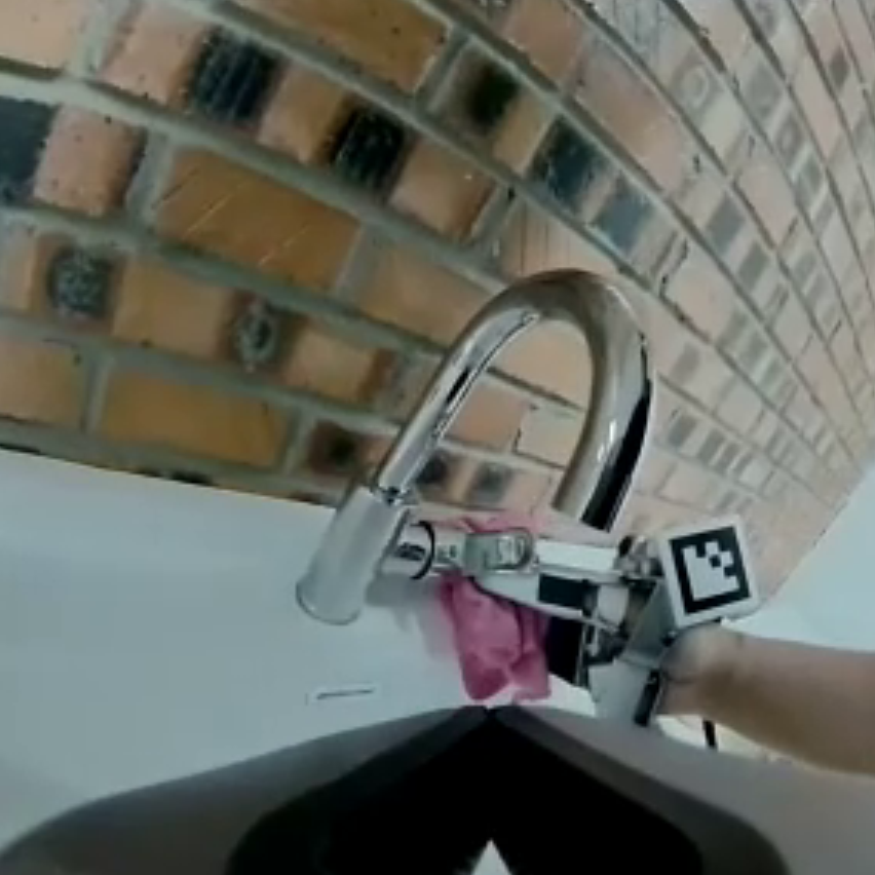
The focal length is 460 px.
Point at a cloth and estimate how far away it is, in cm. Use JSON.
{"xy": [488, 636], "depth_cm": 30.9}
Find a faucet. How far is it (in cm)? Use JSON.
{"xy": [620, 398], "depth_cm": 14.6}
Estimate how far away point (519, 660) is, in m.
0.320
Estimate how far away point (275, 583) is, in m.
0.298
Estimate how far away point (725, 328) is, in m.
0.440
